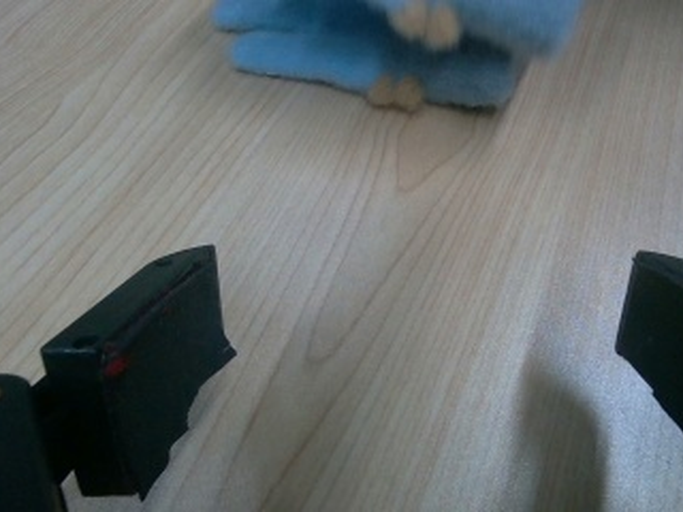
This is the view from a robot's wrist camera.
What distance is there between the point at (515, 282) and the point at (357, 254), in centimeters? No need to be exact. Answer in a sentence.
It's about 4cm.

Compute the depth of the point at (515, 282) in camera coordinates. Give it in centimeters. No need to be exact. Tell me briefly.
Looks like 12cm.

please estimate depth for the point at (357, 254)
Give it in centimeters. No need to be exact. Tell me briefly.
Depth: 13cm.

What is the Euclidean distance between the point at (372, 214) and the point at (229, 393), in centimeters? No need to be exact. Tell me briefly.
6cm

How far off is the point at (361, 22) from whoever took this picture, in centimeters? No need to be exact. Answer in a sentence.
The point at (361, 22) sits about 16cm away.

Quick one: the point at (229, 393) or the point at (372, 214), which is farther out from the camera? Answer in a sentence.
The more distant is the point at (372, 214).

